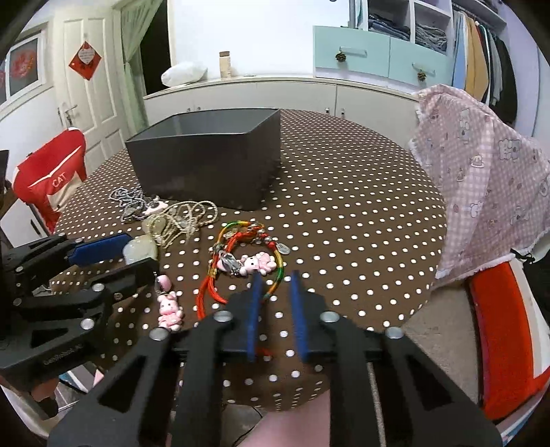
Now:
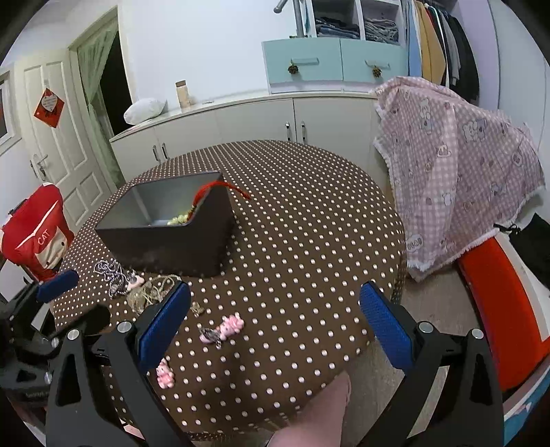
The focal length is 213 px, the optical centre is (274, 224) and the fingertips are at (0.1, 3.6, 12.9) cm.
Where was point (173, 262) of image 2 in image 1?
[205, 191]
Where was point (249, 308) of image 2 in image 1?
[293, 246]
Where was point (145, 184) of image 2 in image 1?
[187, 113]
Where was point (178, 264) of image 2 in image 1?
[212, 193]
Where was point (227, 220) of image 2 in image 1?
[273, 162]
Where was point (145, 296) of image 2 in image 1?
[166, 222]
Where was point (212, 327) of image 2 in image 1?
[237, 258]
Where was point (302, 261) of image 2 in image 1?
[353, 212]
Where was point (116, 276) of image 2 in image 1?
[134, 202]
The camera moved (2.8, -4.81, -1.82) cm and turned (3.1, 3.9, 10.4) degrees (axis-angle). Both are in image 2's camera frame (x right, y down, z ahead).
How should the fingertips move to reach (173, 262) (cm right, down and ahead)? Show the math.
In image 1: (205, 191)
Lens distortion: too large to triangulate
Estimated depth: about 18.5 cm
Right of the camera: about -9.7 cm
Down from the camera: about 3.7 cm
From the fingertips = (right, down, depth) - fingertips = (-9.7, 3.7, 18.5) - (0.1, 3.6, 12.9) = (-9.8, 0.1, 5.6) cm
Between the fingers? no
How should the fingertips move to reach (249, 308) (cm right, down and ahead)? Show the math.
In image 1: (293, 246)
Lens distortion: too large to triangulate
Estimated depth: about 16.8 cm
Right of the camera: about -2.1 cm
Down from the camera: about 7.1 cm
From the fingertips = (right, down, depth) - fingertips = (-2.1, 7.1, 16.8) - (0.1, 3.6, 12.9) = (-2.2, 3.5, 3.9) cm
Between the fingers? no
